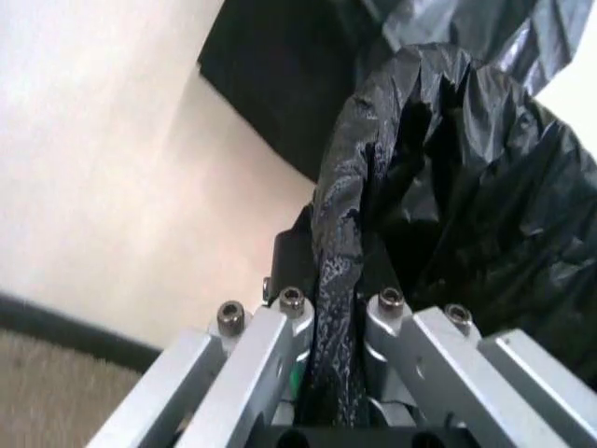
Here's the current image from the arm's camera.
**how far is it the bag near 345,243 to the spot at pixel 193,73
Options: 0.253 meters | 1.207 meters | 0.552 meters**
0.253 meters

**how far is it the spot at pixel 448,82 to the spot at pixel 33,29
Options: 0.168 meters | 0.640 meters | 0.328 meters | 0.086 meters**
0.328 meters

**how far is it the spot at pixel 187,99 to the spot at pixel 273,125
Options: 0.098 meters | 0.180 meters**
0.098 meters

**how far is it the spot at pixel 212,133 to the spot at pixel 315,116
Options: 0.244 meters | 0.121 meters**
0.121 meters

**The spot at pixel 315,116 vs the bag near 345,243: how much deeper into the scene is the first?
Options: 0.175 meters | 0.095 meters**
0.175 meters

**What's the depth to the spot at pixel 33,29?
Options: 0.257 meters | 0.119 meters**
0.257 meters

